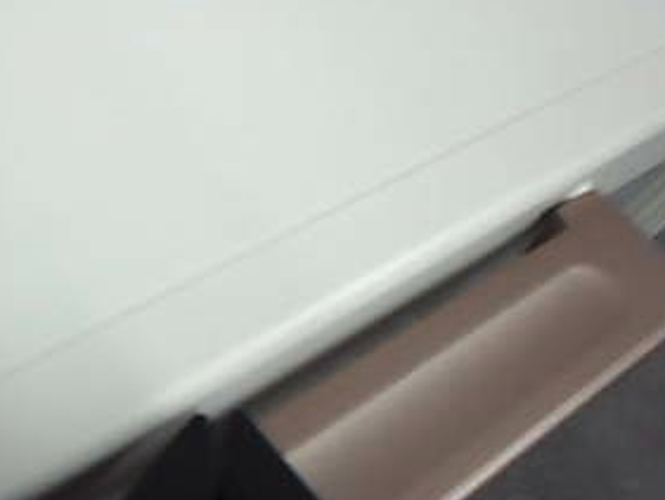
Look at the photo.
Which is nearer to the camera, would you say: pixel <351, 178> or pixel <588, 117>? Between pixel <351, 178> and pixel <588, 117>, the one that comes first in depth is pixel <351, 178>.
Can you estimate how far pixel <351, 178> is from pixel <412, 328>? Measured point to point, pixel <412, 328> and pixel <351, 178> are 2.3 centimeters apart.
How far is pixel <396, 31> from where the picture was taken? Pixel <396, 31> sits 17.2 centimeters from the camera.
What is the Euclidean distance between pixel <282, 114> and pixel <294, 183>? The direct distance between pixel <282, 114> and pixel <294, 183> works out to 1.2 centimeters.
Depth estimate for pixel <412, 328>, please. The estimated depth of pixel <412, 328> from the camera is 15.6 centimeters.
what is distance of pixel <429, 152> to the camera Relative to the camera, pixel <429, 152> sits at a depth of 15.9 centimeters.
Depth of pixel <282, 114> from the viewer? The estimated depth of pixel <282, 114> from the camera is 15.3 centimeters.
